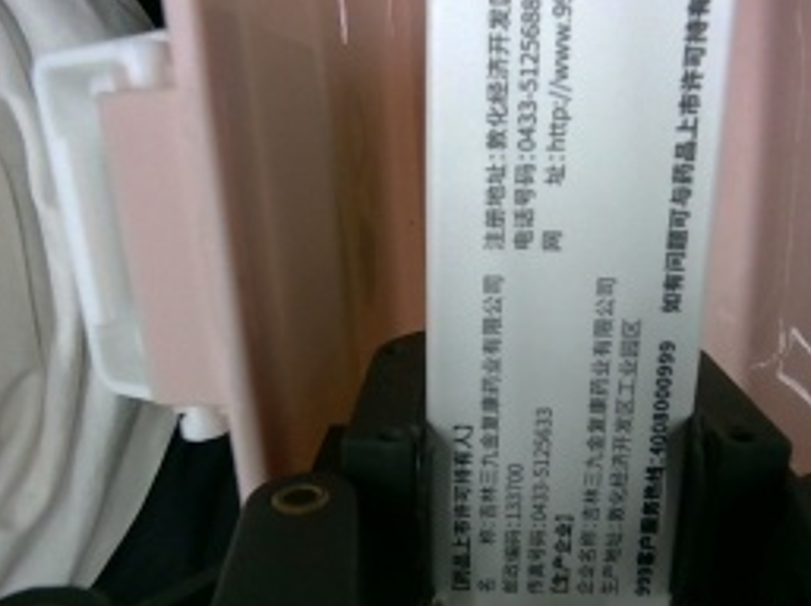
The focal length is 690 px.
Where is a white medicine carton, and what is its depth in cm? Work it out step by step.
Location: (566, 282)
Edge pixels: (428, 341), (696, 345)
Apparent span = √((696 - 428)² + (345 - 341)²) = 268 px
Physical span ≈ 2.8 cm
Depth = focal length × physical span / apparent span = 690 × 2.8 / 268 = 7.2 cm
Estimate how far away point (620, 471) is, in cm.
7.5
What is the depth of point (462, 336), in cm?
7.1
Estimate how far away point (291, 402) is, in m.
0.071
